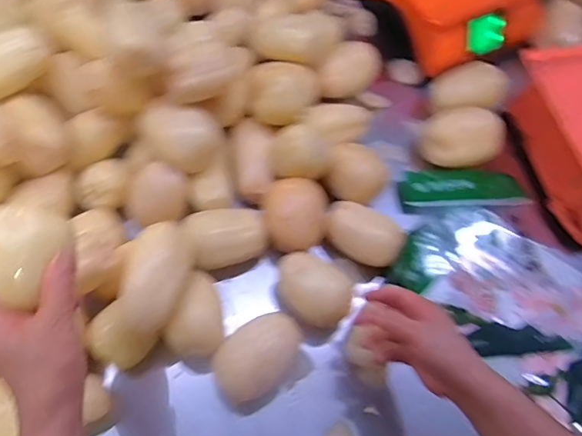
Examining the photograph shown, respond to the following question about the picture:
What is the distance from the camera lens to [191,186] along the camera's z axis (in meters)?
0.634

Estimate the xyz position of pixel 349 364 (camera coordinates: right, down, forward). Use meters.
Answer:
(0.076, 0.195, 0.602)

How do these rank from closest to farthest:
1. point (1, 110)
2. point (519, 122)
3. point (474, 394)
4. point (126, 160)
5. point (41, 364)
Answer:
point (41, 364)
point (474, 394)
point (1, 110)
point (126, 160)
point (519, 122)

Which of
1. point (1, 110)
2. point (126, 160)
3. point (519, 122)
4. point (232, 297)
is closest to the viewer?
point (1, 110)

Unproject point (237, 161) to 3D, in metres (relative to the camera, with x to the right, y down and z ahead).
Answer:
(-0.083, -0.086, 0.688)

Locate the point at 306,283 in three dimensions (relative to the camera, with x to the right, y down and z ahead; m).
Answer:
(0.019, 0.084, 0.579)

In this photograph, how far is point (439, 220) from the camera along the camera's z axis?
71.0cm

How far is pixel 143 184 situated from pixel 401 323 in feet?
1.216

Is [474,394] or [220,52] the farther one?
[220,52]

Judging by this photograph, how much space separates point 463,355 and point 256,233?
0.292 m

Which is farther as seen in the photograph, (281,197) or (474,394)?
(281,197)

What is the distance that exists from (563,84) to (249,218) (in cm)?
63.6

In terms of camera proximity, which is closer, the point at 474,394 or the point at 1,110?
the point at 474,394

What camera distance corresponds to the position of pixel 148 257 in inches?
19.96

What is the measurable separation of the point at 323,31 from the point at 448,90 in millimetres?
252

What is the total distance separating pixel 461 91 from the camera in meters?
0.832

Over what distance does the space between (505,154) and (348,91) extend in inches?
11.10

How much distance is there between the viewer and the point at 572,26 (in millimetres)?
921

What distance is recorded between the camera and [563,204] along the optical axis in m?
0.731

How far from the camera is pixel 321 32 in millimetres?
758

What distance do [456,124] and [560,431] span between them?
47.5 cm

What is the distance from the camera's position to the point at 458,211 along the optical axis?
2.359 feet

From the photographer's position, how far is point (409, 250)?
2.221 feet
